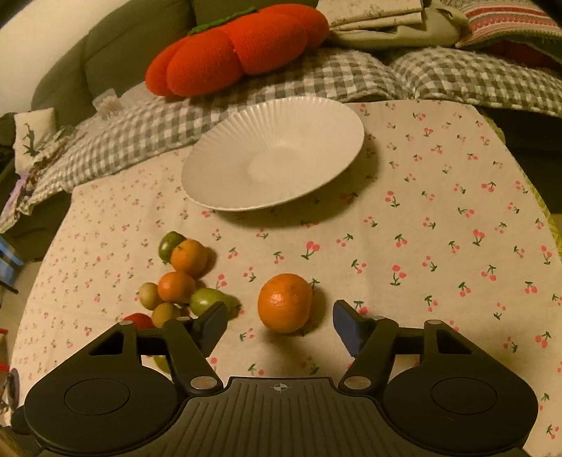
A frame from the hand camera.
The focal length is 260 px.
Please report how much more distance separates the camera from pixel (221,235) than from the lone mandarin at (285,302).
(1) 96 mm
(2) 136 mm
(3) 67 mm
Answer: 1
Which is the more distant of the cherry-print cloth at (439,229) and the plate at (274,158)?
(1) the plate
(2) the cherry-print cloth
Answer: 1
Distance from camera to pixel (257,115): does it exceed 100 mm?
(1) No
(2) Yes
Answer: 2
